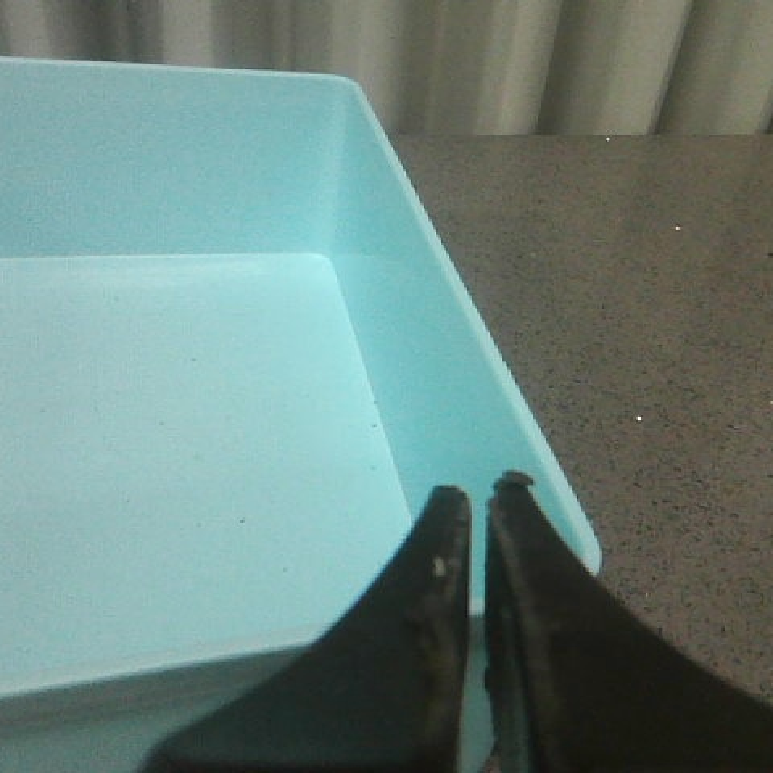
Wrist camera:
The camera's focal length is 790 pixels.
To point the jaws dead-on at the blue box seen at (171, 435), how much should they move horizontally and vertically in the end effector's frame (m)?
left: 0.119 m and down: 0.070 m
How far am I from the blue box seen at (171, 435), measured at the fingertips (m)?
0.235 m
